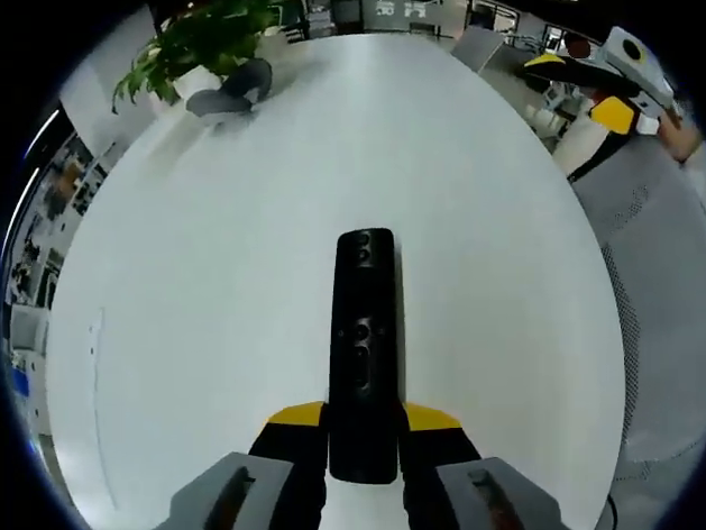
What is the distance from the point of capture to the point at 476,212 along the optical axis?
170 millimetres

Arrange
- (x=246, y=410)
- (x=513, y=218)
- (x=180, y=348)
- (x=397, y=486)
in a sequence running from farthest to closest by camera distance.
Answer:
(x=513, y=218), (x=180, y=348), (x=246, y=410), (x=397, y=486)

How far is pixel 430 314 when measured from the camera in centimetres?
13.7

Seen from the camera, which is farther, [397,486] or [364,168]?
[364,168]

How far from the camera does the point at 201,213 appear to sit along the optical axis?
0.670 feet

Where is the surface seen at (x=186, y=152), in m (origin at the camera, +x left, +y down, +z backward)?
(0.275, -0.192, -0.289)

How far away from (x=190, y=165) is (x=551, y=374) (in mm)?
456

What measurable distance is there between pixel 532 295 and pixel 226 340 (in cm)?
21.9

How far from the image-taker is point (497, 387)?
110 mm

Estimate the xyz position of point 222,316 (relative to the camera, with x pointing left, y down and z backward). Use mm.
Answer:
(95, 35, -151)

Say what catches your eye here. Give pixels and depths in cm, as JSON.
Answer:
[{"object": "black remote control", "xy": [365, 332], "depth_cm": 11.4}, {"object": "white table", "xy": [220, 289], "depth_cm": 16.1}]

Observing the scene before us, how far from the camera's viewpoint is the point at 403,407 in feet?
0.303

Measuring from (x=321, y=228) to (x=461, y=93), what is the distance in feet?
1.148

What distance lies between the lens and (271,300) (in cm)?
15.2

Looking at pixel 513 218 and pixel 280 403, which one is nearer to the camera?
pixel 280 403

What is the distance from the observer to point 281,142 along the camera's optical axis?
242 mm

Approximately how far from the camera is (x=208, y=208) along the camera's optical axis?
0.206 meters

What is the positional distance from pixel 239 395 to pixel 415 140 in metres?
0.271
